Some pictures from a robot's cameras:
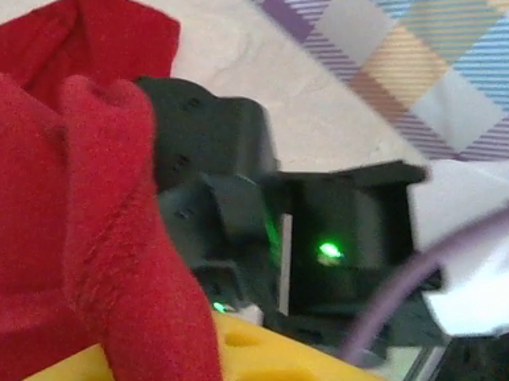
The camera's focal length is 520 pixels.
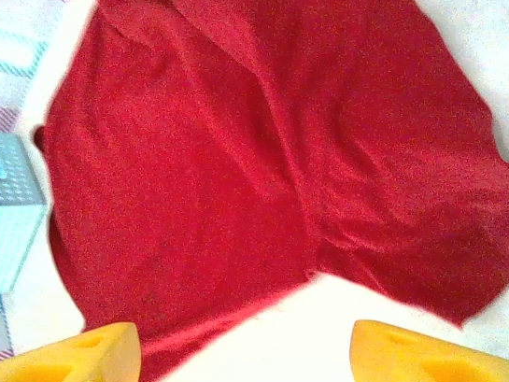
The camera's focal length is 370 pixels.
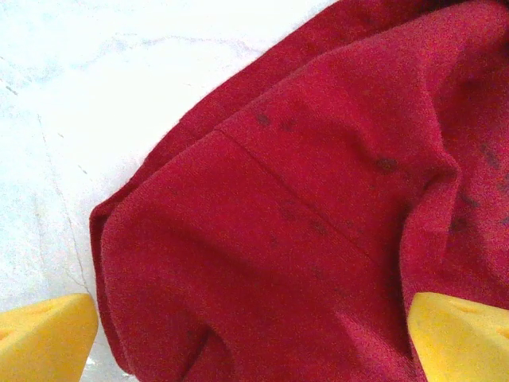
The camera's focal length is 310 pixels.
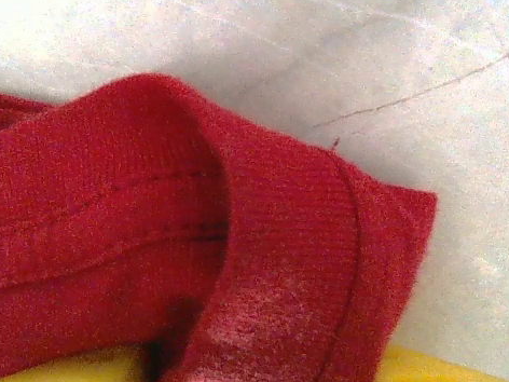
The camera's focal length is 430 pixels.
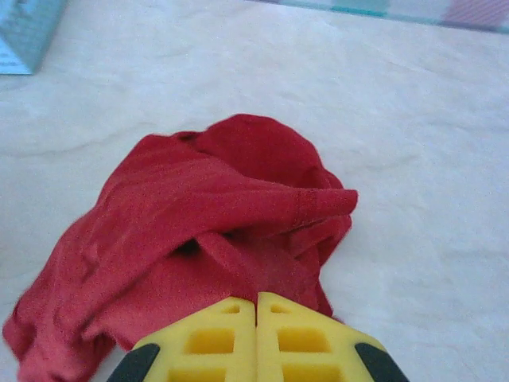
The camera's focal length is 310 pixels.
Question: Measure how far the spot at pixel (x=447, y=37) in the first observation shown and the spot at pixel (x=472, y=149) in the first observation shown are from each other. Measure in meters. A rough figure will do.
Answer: 0.15

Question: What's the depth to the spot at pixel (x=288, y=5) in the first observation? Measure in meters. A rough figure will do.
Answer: 0.75

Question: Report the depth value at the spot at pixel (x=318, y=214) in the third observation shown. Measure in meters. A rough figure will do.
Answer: 0.12

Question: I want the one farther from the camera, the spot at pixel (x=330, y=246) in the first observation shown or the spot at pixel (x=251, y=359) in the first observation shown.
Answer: spot at pixel (x=330, y=246) in the first observation shown

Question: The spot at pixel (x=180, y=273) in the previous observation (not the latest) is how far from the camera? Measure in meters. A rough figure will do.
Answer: 0.06

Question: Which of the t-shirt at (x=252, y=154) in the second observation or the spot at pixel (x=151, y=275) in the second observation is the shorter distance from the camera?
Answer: t-shirt at (x=252, y=154) in the second observation

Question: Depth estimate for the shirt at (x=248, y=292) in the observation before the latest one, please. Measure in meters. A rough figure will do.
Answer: 0.06

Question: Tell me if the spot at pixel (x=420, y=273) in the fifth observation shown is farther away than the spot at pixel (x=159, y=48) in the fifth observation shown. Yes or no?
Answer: No

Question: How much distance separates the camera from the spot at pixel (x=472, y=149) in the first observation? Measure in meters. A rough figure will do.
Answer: 0.71

